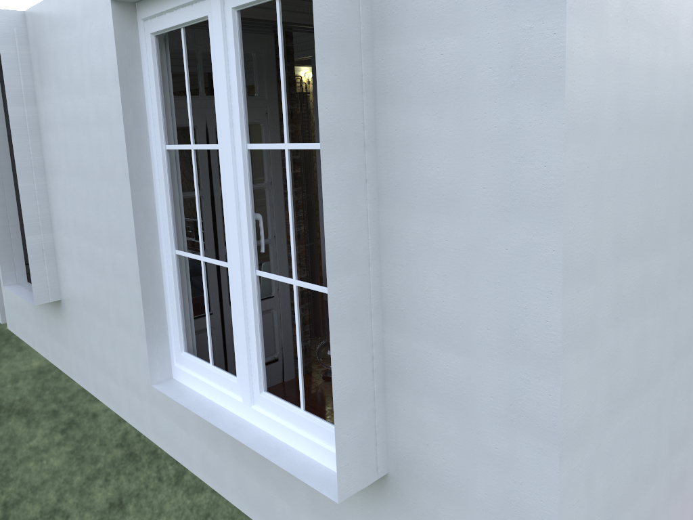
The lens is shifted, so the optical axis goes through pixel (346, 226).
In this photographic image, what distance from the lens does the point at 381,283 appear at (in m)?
2.20

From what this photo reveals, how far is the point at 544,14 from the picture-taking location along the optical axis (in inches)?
62.9

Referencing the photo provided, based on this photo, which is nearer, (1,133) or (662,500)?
(662,500)

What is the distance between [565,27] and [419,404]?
1.33m

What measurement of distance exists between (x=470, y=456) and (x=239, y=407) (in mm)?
1230

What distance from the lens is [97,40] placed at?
3.72 m

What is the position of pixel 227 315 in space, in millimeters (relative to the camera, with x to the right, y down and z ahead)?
(-880, 653, 4413)

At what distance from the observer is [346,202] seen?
6.70 feet

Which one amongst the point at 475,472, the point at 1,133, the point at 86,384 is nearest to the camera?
the point at 475,472

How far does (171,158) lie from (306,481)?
70.4 inches

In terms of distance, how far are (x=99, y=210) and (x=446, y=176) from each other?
9.75ft

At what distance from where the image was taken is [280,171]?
182 inches

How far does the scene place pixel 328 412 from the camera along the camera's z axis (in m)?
4.30

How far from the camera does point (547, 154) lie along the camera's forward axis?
5.42 feet

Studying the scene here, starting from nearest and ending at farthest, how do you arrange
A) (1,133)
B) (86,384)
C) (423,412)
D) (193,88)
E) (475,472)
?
(475,472)
(423,412)
(86,384)
(1,133)
(193,88)

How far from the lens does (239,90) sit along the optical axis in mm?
2484

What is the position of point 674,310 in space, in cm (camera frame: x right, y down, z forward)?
(128, 33, 234)

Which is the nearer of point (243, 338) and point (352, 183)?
point (352, 183)

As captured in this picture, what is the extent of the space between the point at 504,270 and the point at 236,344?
4.78 feet

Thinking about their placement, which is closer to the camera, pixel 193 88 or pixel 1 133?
pixel 1 133

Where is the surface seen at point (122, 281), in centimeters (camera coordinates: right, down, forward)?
(-149, 37, 399)

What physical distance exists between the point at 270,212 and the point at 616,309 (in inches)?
120

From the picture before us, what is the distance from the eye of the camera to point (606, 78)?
1747 millimetres
